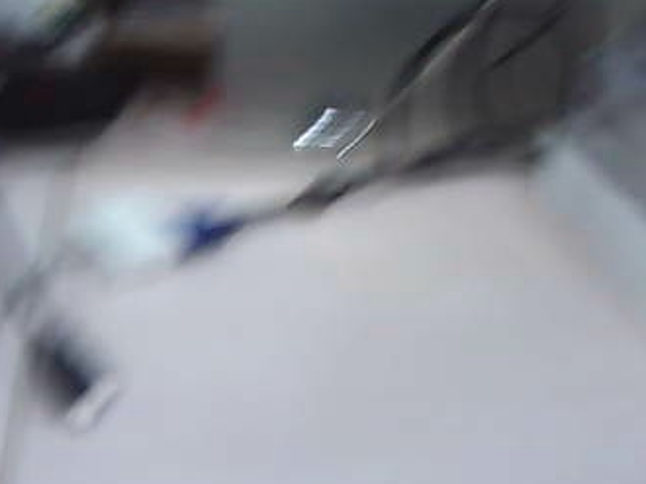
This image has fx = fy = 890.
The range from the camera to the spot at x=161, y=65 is 677 mm.
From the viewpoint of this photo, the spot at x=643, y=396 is 422 mm away.
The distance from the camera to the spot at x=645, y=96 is 513 mm.
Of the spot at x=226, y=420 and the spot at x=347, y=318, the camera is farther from the spot at x=347, y=318.
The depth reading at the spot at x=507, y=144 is 657 mm.
